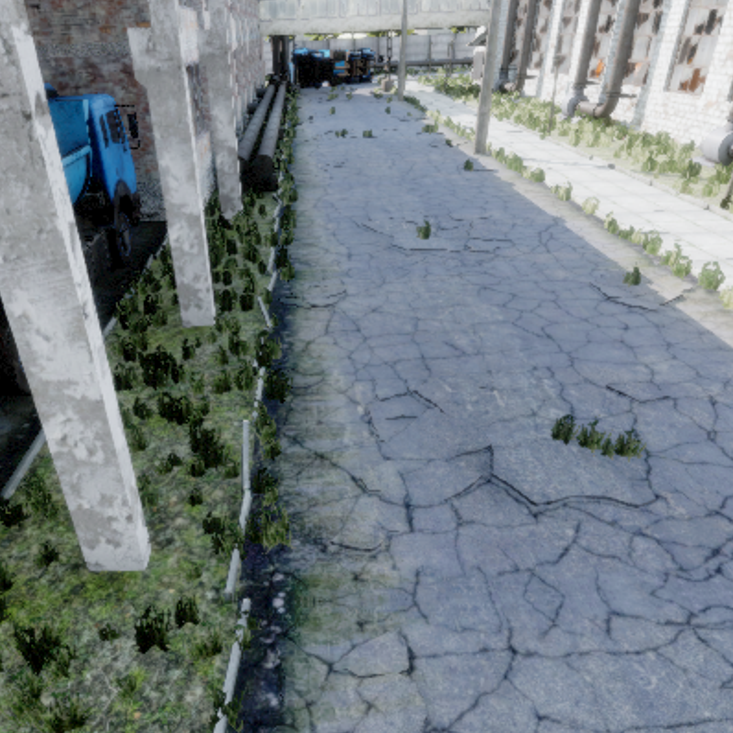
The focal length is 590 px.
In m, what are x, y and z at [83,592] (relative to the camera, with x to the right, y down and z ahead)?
(-2.86, 2.28, 5.53)

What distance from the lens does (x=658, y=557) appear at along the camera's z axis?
251 inches

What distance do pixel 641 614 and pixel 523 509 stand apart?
61.4 inches

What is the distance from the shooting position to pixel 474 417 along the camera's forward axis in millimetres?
8524

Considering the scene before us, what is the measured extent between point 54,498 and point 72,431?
7.81ft

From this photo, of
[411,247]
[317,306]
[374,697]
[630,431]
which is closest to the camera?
[374,697]

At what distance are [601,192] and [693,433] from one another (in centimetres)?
1356

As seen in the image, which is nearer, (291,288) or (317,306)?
(317,306)

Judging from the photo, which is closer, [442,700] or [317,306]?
[442,700]

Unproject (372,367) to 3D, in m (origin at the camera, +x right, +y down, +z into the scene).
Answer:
(0.05, 0.03, 9.74)

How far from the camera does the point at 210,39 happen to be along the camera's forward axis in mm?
14836

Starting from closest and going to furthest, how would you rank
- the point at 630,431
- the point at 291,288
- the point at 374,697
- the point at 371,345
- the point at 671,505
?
the point at 374,697
the point at 671,505
the point at 630,431
the point at 371,345
the point at 291,288

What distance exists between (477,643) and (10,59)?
5.77 m

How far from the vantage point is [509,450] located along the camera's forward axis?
7799 mm

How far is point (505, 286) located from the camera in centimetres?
1292

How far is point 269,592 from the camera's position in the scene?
224 inches

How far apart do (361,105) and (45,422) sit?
141ft

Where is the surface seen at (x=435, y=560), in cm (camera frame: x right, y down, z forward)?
(68, 203, 617)

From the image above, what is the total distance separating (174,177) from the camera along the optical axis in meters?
9.68

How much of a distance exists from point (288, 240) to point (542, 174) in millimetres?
10246

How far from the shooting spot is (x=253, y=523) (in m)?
6.09

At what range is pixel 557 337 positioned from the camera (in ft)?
35.5

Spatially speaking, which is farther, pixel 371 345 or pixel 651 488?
pixel 371 345
